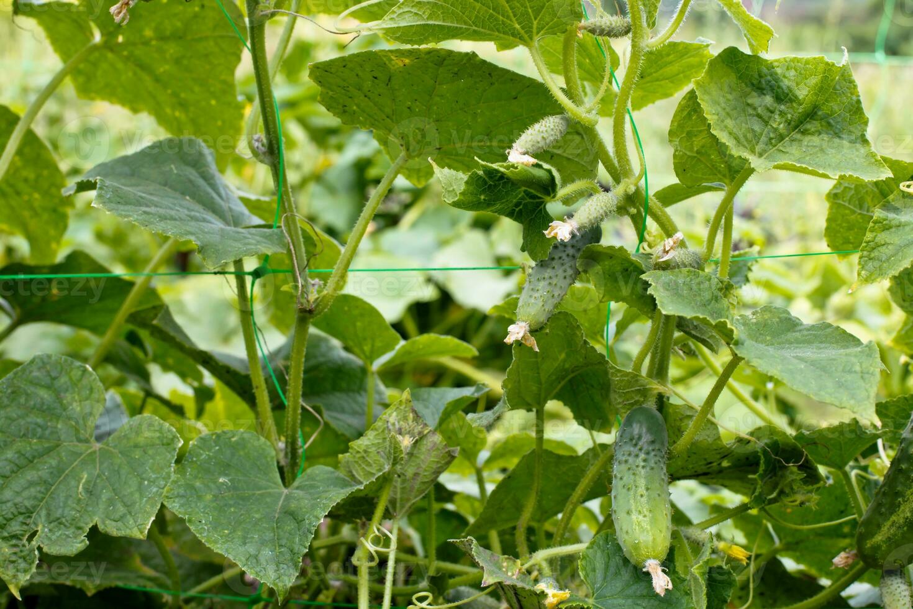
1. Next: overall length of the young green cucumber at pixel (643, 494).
9.7 cm
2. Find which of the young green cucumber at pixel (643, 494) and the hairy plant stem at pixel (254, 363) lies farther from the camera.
the hairy plant stem
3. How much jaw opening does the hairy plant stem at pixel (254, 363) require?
0.7 cm
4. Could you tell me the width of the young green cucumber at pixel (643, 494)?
2.9 cm
